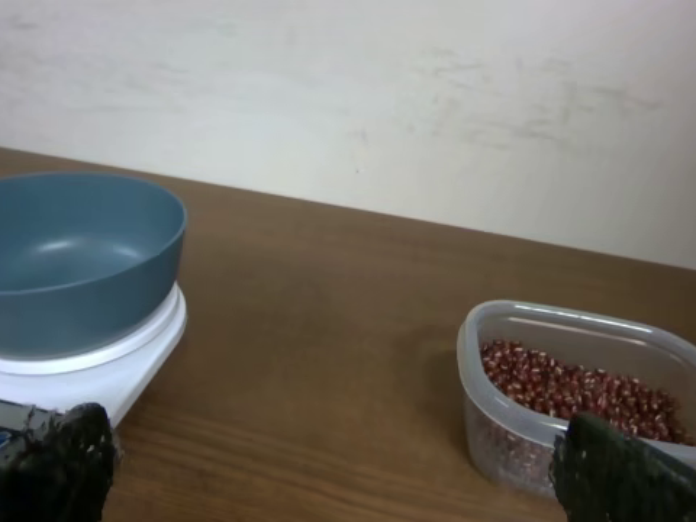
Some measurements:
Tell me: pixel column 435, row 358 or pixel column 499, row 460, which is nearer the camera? pixel column 499, row 460
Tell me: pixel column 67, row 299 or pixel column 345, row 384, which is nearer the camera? pixel column 67, row 299
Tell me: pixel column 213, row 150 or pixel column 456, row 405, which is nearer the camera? pixel column 456, row 405
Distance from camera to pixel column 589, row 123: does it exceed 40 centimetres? yep
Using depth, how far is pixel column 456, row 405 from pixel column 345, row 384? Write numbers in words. eight centimetres
